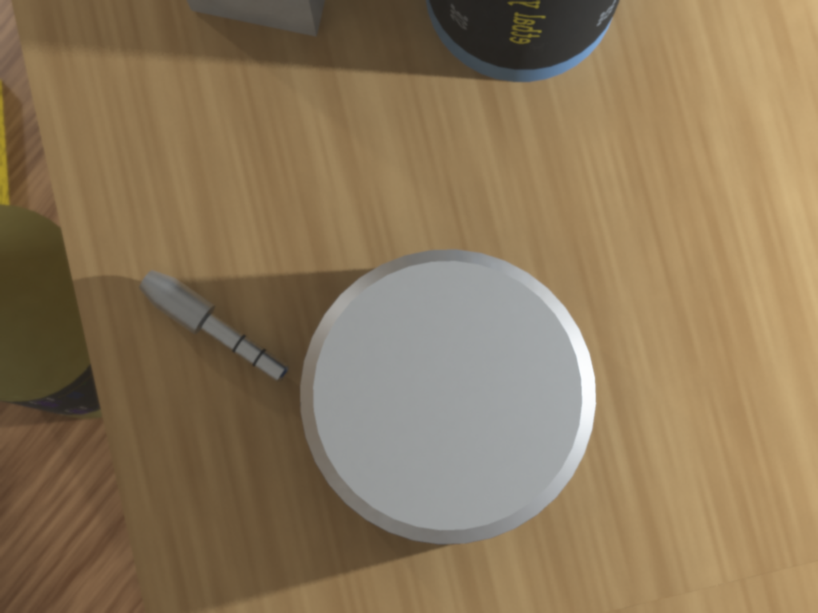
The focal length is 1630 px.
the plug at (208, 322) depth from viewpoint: 19.4 inches
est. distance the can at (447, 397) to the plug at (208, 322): 3.2 inches
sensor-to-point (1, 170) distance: 32.3 inches
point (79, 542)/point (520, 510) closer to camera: point (520, 510)
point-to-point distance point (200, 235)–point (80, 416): 12.4 inches
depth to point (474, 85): 20.1 inches
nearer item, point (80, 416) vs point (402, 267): point (402, 267)
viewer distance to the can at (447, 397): 18.3 inches
